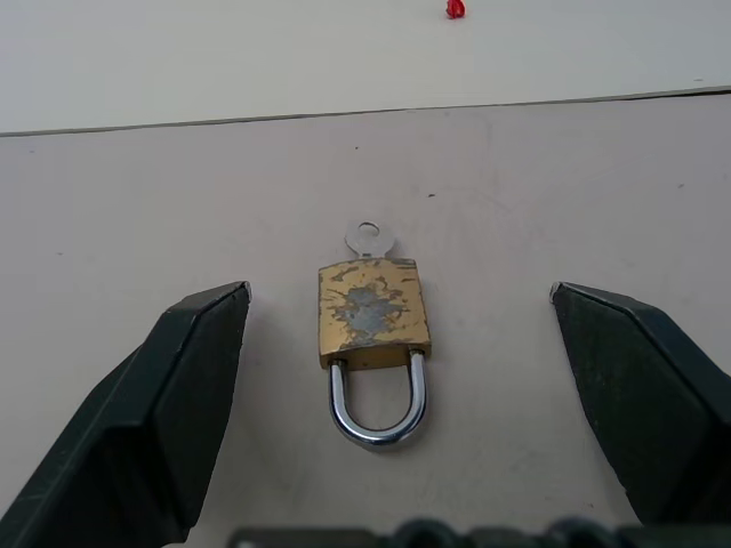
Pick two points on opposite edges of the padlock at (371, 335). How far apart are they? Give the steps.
Actual span: about 2.4 cm
Edge pixels: (319, 335), (428, 335)
Apparent span = 428 - 319 = 109 px
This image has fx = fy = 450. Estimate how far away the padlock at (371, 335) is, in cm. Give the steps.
Distance from the camera = focal length * actual span / apparent span = 450 * 2.4 / 109 = 9.9 cm
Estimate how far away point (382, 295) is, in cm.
10.3
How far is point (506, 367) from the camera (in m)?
0.102
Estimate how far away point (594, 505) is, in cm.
8.6
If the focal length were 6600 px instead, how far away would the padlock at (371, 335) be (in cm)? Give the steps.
Distance from the camera = focal length * actual span / apparent span = 6600 * 2.4 / 109 = 145.3 cm
